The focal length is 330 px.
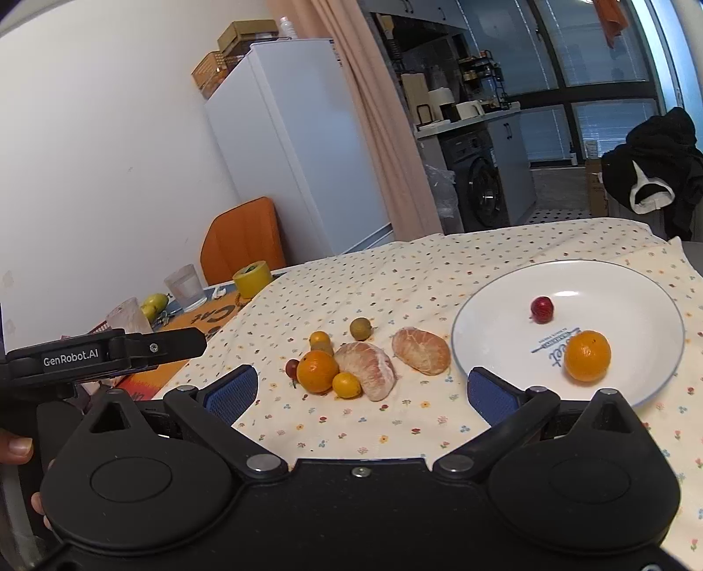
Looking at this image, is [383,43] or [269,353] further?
[383,43]

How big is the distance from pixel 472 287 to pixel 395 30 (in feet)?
5.819

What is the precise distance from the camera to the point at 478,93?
2331 mm

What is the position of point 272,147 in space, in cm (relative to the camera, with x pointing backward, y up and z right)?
(-108.1, 52.2, -32.5)

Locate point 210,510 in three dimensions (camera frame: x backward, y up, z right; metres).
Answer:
(-0.040, -0.035, -0.024)

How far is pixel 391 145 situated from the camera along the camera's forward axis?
49.43 inches

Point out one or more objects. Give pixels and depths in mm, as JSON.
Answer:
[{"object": "white plate", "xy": [496, 333], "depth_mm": 289}, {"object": "small red fruit", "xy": [541, 309], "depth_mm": 276}, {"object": "orange", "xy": [588, 356], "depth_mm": 196}]

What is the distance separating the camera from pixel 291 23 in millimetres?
1088

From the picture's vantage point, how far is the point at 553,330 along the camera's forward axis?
26.9cm

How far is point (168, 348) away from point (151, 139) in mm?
1435

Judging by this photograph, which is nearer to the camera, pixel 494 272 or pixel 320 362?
pixel 320 362

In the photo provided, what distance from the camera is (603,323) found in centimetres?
24.2

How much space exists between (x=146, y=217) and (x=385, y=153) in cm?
106.1

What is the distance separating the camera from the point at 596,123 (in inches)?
72.02

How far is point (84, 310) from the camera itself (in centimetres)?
98.9

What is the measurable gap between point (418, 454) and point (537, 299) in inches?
7.17

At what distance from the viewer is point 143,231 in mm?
1166

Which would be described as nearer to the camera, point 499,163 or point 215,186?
point 215,186
